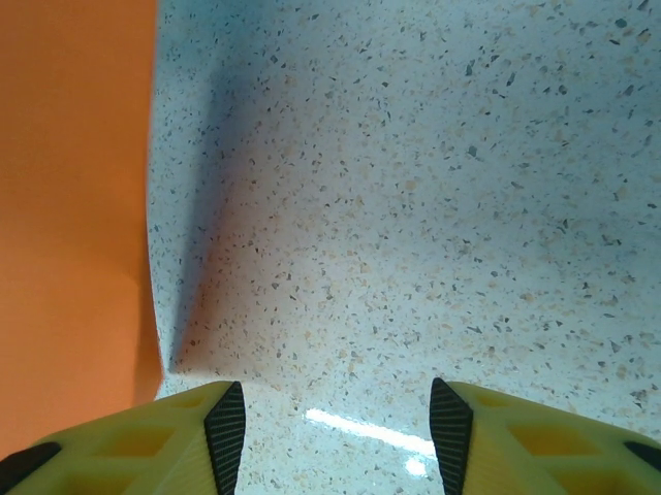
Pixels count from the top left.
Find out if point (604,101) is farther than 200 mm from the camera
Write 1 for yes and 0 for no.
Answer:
0
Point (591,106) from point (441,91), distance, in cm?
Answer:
Just about 5.3 cm.
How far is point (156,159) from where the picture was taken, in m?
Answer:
Looks like 0.249 m.
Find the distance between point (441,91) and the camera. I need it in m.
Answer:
It's roughly 0.160 m from the lens.
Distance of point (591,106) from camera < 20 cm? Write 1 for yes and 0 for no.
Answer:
1
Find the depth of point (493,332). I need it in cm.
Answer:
The depth is 15.2 cm.
